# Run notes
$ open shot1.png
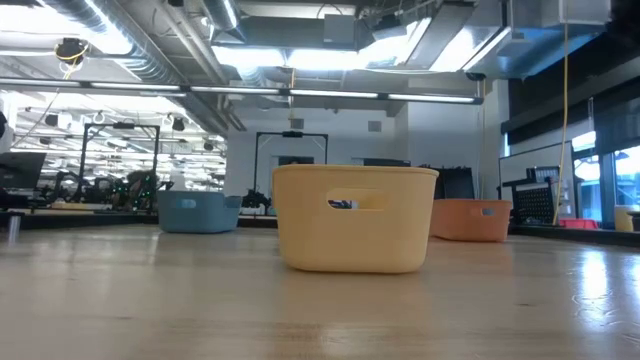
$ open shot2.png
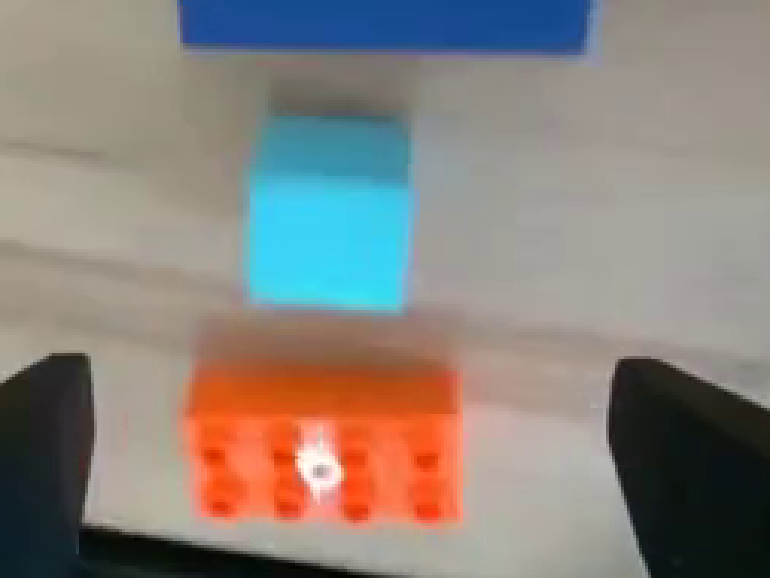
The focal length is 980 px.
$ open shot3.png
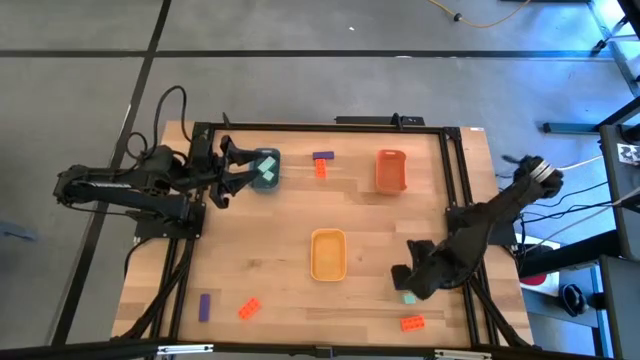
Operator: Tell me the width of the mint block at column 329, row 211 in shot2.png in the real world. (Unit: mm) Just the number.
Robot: 31
